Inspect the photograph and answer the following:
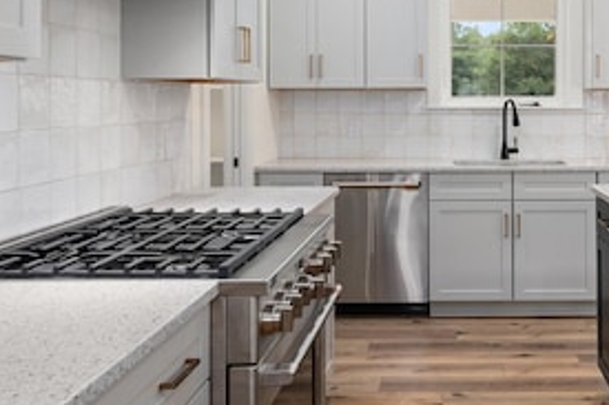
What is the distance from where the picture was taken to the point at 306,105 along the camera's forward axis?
205 inches

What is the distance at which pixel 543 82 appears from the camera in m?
5.03

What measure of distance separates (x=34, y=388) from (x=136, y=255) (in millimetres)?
847

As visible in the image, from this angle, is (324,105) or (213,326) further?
(324,105)

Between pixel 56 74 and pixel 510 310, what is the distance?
10.0 ft

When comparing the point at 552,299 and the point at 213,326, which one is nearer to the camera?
the point at 213,326

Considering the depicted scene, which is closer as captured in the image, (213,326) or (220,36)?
(213,326)

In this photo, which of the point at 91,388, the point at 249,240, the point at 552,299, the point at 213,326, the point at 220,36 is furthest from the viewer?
the point at 552,299

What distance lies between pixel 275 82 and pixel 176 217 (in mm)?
2408

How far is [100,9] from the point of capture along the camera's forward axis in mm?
2734

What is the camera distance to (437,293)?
4.64 meters

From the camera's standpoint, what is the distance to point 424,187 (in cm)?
457

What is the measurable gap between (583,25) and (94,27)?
3263mm

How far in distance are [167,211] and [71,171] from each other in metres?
0.35

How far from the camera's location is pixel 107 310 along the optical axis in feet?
5.06

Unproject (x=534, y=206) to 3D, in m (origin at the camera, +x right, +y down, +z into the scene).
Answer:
(1.33, 0.03, 4.46)

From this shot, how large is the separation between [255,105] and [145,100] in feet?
5.40

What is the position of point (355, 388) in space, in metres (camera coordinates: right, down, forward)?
(0.24, 0.81, 3.64)

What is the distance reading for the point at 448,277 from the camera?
4621 millimetres

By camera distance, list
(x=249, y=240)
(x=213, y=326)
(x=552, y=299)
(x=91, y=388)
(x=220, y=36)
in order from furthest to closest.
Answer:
(x=552, y=299), (x=220, y=36), (x=249, y=240), (x=213, y=326), (x=91, y=388)

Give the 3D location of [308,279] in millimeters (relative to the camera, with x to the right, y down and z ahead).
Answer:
(21, 209, 2263)

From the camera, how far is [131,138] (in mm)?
2994

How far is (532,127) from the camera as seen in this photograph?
4980mm
